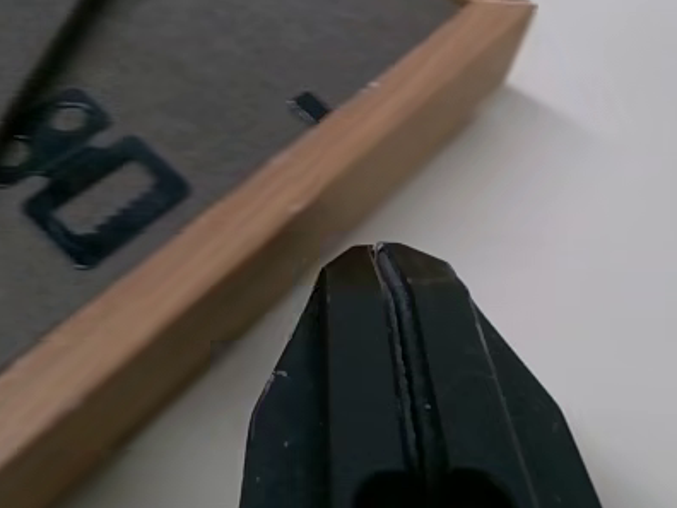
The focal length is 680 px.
Operator: quick q: the surface at (313, 484) farther from cam than the surface at (281, 45)? (Y/N)
Robot: N.
Operator: the surface at (209, 230) further from lens than the surface at (252, 459)
(Y/N)
Robot: Y.
Operator: What distance is the surface at (180, 363) from the camera at, in inches? Leave out the unit.
Robot: 4.0
Operator: Estimate how far from the lens the surface at (376, 98) is. Give it in inches. Leave out the unit.
Robot: 4.7
